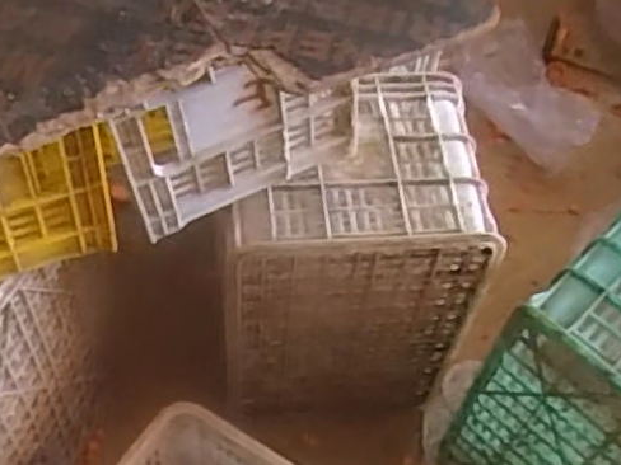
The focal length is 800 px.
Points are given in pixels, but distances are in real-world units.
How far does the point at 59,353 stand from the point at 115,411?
29.1cm

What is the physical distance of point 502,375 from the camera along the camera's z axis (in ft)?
3.570

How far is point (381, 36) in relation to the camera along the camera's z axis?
0.634 m

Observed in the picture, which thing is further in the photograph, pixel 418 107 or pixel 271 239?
pixel 418 107

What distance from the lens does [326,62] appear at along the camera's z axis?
1.990 feet

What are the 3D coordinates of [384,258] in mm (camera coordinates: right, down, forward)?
(95, 33, 1028)

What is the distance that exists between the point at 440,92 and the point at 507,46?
2.723 feet

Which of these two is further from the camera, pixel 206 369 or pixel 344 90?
pixel 206 369

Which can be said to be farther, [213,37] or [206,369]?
[206,369]

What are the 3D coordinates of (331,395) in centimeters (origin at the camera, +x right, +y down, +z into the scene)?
(3.4, 26.9, 132.3)

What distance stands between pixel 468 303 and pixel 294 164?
1.129ft

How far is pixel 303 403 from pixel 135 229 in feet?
1.746

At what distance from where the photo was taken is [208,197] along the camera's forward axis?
948 mm

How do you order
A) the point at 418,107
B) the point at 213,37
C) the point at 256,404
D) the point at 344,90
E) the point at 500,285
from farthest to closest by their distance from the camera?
1. the point at 500,285
2. the point at 256,404
3. the point at 418,107
4. the point at 344,90
5. the point at 213,37

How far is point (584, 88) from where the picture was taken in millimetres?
2097

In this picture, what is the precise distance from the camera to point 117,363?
133.4cm

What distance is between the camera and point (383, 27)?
0.640 metres

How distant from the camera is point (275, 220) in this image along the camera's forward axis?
3.317 ft

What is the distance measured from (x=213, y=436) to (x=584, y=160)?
1.225 meters

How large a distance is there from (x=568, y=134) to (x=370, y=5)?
118.2 cm

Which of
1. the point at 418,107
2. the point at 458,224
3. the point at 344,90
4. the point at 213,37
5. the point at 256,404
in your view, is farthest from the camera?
the point at 256,404

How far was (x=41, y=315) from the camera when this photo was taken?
1.006 meters

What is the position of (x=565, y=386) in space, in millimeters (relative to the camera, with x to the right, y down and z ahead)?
(315, 191, 1003)
